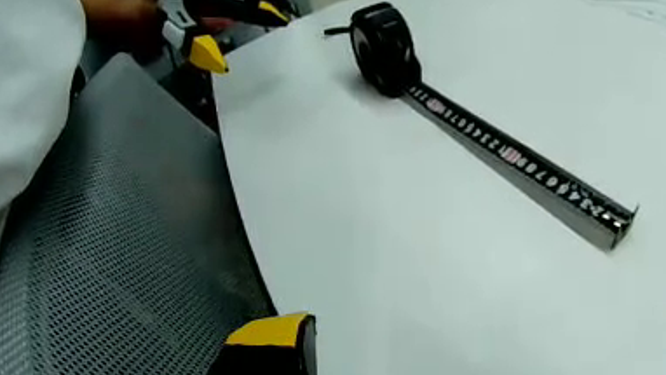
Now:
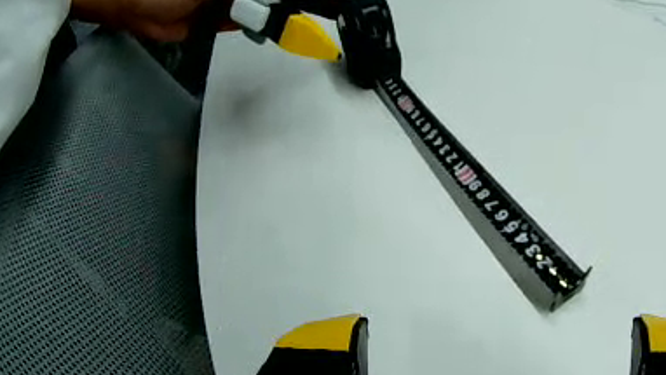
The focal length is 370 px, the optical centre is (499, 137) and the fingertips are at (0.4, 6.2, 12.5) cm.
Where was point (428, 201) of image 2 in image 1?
[479, 183]
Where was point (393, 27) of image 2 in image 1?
[411, 38]
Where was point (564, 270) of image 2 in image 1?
[615, 213]
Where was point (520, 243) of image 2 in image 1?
[574, 200]
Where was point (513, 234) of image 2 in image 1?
[566, 194]
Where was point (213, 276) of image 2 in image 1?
[284, 285]
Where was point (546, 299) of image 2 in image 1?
[606, 238]
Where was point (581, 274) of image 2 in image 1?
[630, 214]
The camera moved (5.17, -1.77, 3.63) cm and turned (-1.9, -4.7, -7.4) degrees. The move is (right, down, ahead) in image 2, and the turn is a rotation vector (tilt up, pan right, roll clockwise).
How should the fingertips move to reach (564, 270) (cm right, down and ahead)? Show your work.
Match in image 1: (615, 213)
Lens distortion: small
With the camera's turn undone = (615, 213) rotated by (1.9, 4.7, 7.4) degrees = (638, 219)
Shift in x = 638 - 564 = 74 px
Pixels from centre = 638 - 499 = 139 px
Depth = (focal length × move right - pixels from centre × move ahead) / shift = (370 × 5.17 - 139 × 3.63) / 74 = (1912.9 - 504.57) / 74 = 1408.33 / 74 = 19.0 cm
Right of the camera ≈ 3.5 cm
Down from the camera ≈ 7.2 cm
Offset = (right, down, depth) - fingertips = (3.5, 7.2, 19.0) - (0.4, 6.2, 12.5) = (3.1, 1.0, 6.5) cm
Would the fingertips close on that exact spot? no
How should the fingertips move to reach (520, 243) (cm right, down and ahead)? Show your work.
Match in image 1: (574, 200)
Lens distortion: small
With the camera's turn undone = (574, 200) rotated by (1.9, 4.7, 7.4) degrees = (597, 200)
Shift in x = 597 - 520 = 77 px
Pixels from centre = 597 - 499 = 98 px
Depth = (focal length × move right - pixels from centre × move ahead) / shift = (370 × 5.17 - 98 × 3.63) / 77 = (1912.9 - 355.74) / 77 = 1557.16 / 77 = 20.2 cm
Right of the camera ≈ 1.2 cm
Down from the camera ≈ 5.9 cm
Offset = (right, down, depth) - fingertips = (1.2, 5.9, 20.2) - (0.4, 6.2, 12.5) = (0.8, -0.3, 7.7) cm
Would the fingertips close on that exact spot? no
